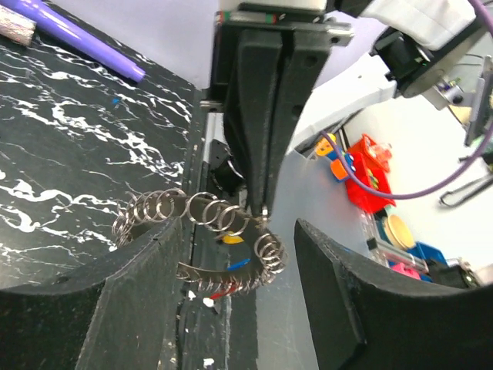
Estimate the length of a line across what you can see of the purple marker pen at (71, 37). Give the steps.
Real span ≈ 3.3 cm
Edges: (68, 43), (78, 27)
Span in pixels = sqrt((78 - 68)^2 + (43 - 27)^2) = 19 px
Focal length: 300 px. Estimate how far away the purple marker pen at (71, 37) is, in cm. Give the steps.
Depth = focal length * real span / span in pixels = 300 * 3.3 / 19 = 52.1 cm
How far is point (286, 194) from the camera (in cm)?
69.7
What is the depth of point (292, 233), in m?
0.633
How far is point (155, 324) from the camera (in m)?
0.105
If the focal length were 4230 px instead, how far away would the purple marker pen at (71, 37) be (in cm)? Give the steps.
Depth = focal length * real span / span in pixels = 4230 * 3.3 / 19 = 734.7 cm
